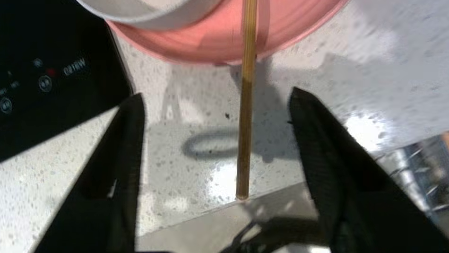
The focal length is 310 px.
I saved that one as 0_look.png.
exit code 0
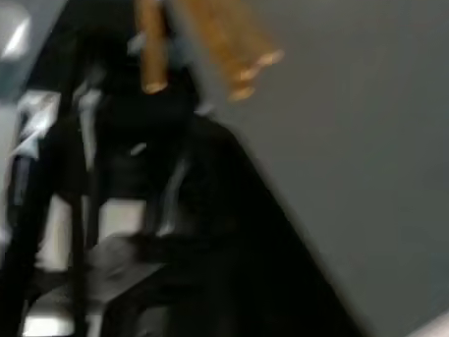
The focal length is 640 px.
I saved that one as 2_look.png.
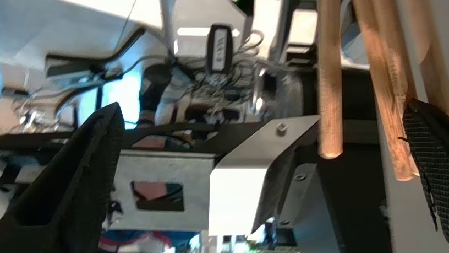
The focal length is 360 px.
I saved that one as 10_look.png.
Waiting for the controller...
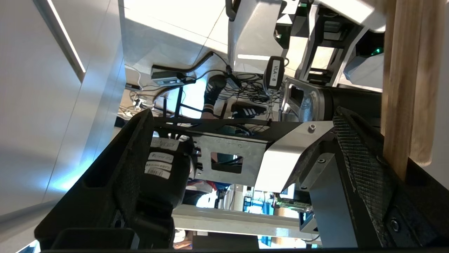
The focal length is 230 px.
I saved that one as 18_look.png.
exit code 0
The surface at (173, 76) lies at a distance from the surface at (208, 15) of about 570 millimetres.
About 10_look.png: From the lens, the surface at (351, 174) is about 319 millimetres away.
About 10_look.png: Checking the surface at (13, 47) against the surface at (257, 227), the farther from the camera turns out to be the surface at (13, 47).
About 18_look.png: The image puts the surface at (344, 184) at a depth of 285 millimetres.
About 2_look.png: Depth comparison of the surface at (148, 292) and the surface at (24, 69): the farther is the surface at (24, 69).
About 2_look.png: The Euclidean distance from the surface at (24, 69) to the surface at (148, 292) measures 353 millimetres.
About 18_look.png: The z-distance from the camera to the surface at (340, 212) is 288 millimetres.
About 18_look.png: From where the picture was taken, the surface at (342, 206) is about 283 millimetres away.
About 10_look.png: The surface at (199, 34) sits 742 millimetres from the camera.
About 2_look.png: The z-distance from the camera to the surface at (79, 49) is 686 millimetres.
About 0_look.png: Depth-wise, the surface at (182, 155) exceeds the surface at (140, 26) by 38 millimetres.
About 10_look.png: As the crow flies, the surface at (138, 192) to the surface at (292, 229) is 199 millimetres.
